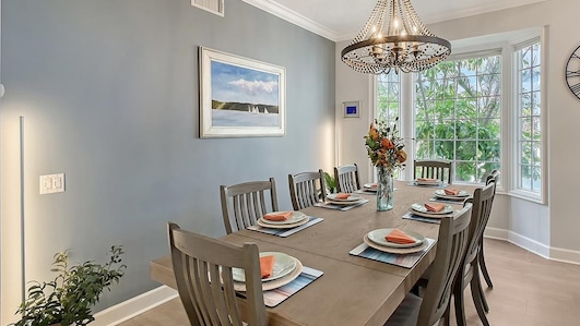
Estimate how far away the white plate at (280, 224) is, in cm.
183.4
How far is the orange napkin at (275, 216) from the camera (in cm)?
191.2
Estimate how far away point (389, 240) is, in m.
1.564
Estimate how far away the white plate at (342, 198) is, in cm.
240.4
